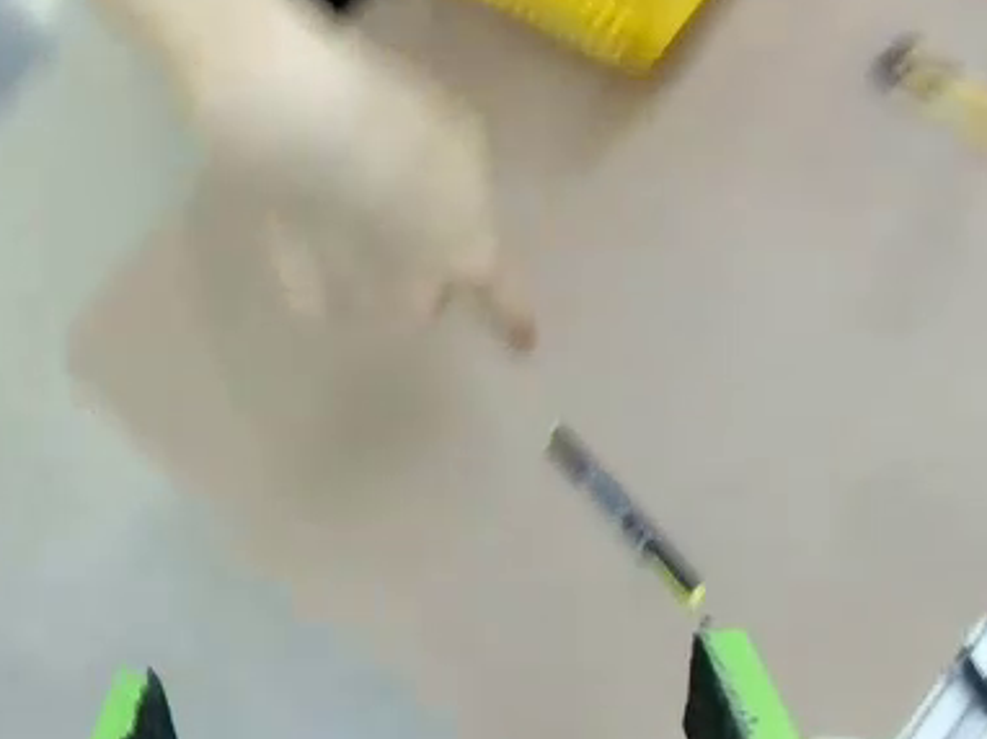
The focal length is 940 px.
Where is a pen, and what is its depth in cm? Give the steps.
Location: (618, 512)
Opposite edges: (552, 435), (702, 595)
Size in the image = √((702 - 552)² + (595 - 435)²) = 219 px
Real size ≈ 13.2 cm
Distance from the camera = focal length · real size / size in the image = 940 · 13.2 / 219 = 56.7 cm
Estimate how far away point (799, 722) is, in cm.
48.8
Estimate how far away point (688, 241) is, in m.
0.568
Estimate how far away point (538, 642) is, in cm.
52.8
